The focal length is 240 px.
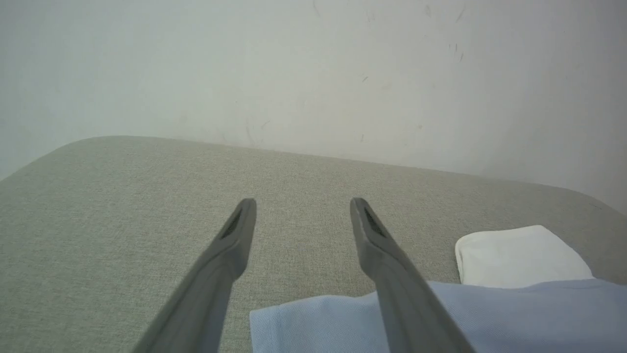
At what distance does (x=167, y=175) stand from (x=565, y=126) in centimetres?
84.8

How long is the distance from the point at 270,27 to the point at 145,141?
0.31 m

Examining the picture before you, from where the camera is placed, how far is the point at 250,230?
0.09m

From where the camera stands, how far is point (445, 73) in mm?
496

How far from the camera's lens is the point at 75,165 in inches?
12.76

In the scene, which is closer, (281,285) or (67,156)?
(281,285)

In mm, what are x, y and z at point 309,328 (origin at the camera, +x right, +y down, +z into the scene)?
(-1, 107, 163)

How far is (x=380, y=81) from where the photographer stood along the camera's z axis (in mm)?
506

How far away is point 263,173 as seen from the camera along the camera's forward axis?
0.35 metres

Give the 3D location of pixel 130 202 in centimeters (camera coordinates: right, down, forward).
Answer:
(-20.1, 3.5, 26.7)

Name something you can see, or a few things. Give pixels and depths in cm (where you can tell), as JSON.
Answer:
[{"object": "garment", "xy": [489, 318]}, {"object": "white cloth", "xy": [519, 255], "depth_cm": 25.2}]

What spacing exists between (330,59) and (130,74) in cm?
41.9

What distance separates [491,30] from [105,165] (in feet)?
2.28

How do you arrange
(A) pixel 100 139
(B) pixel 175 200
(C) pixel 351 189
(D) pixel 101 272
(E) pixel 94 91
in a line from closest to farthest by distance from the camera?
(D) pixel 101 272 < (B) pixel 175 200 < (C) pixel 351 189 < (A) pixel 100 139 < (E) pixel 94 91

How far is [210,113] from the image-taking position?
547 millimetres

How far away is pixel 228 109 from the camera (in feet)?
1.78

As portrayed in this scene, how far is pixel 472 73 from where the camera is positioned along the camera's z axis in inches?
19.49

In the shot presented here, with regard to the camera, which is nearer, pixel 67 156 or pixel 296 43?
pixel 67 156
